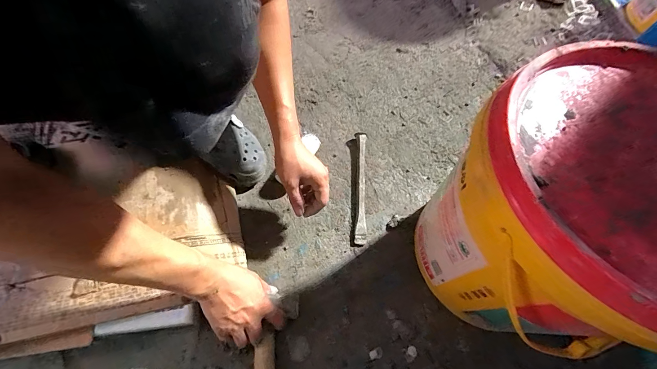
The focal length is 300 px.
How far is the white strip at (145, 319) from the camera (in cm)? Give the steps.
Edge pixels: (94, 335), (196, 313)
Actual size ≈ 15.6 cm
Size in pixels = √((196 − 94)² + (335 − 313)²) = 104 px
Distance = focal length × actual size ÷ size in pixels = 300 × 15.6 ÷ 104 = 45.0 cm
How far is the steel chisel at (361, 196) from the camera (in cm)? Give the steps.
Edge pixels: (360, 132), (360, 246)
Actual size ≈ 23.3 cm
Size in pixels = 246 − 132 = 114 px
Distance = focal length × actual size ÷ size in pixels = 300 × 23.3 ÷ 114 = 61.3 cm
